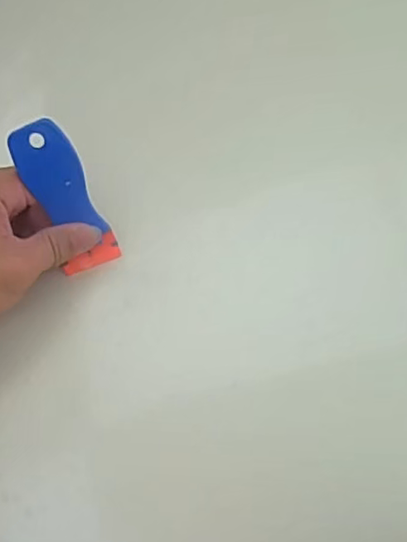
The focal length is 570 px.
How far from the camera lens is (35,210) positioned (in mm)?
375

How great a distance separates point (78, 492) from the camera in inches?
26.07

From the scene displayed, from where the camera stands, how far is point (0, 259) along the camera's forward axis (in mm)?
318

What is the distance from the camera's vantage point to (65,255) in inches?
14.15

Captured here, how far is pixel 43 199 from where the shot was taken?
1.158 feet

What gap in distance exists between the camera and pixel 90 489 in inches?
27.62

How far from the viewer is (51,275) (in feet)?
1.229

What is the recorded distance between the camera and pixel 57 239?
1.158ft

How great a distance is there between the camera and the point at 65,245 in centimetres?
35.6
